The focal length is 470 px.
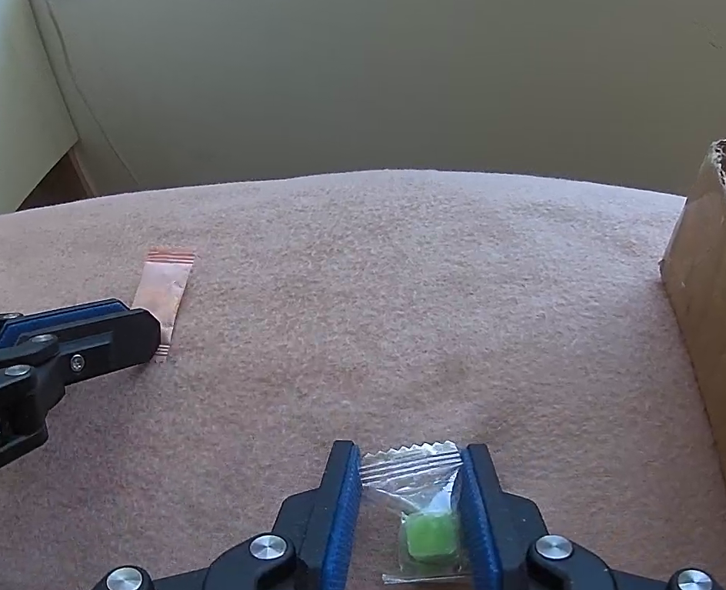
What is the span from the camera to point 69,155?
64.7 centimetres

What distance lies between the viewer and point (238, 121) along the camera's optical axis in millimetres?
590

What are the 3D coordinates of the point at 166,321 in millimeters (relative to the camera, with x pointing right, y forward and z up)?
(-74, 167, -9)

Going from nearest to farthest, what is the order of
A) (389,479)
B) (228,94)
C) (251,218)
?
(389,479) → (251,218) → (228,94)

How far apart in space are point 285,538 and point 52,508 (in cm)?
10.1

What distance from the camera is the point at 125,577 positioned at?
6.4cm

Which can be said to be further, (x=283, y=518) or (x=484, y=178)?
(x=484, y=178)

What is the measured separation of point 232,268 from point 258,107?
1.523 ft

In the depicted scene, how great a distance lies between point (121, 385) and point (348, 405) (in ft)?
0.27

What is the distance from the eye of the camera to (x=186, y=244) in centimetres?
19.6

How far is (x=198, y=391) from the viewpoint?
14.5cm

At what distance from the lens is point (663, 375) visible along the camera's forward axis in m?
0.13

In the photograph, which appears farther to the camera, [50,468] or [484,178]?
[484,178]

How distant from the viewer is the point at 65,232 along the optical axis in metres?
0.22

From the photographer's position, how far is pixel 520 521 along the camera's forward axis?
0.08 metres

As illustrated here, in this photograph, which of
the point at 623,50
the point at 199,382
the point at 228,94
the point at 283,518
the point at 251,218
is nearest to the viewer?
the point at 283,518

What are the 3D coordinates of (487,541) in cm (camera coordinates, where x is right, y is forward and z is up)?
(2.2, 7.7, -4.5)

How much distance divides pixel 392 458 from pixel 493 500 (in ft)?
0.12

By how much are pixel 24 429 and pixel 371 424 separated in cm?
9.4

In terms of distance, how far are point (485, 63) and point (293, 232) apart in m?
0.44

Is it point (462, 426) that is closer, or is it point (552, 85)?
point (462, 426)

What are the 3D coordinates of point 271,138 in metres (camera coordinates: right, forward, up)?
(-0.125, 0.607, 0.210)

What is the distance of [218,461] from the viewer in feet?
0.42
